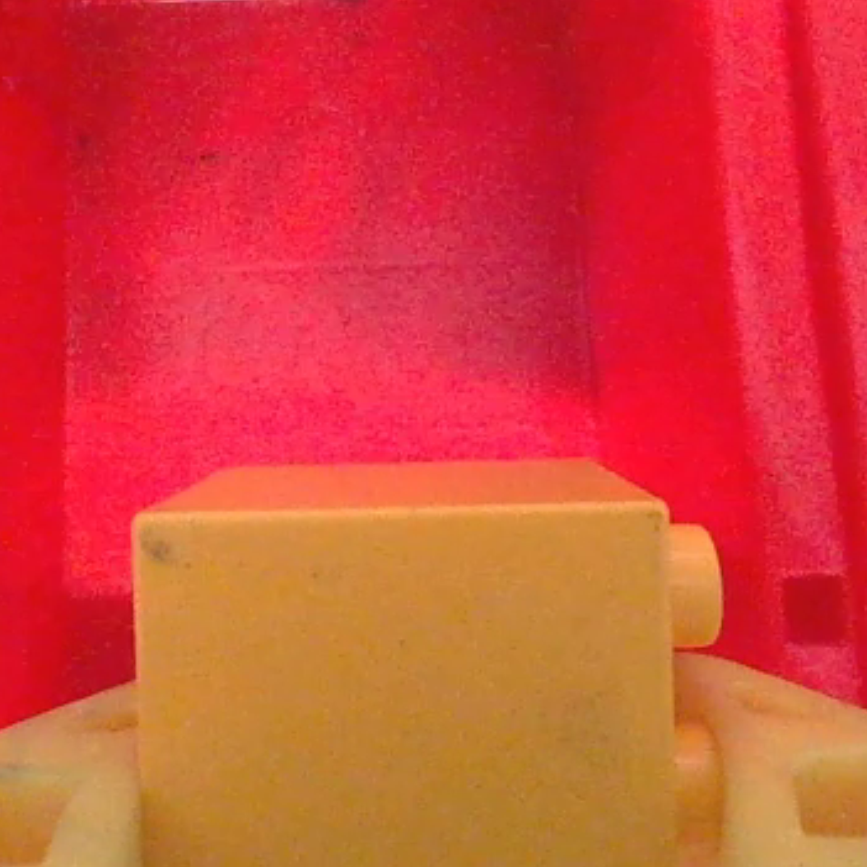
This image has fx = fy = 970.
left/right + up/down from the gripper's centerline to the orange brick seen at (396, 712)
The planar move that aligns the end effector with the orange brick seen at (396, 712) is 0.003 meters left and 0.023 meters up.

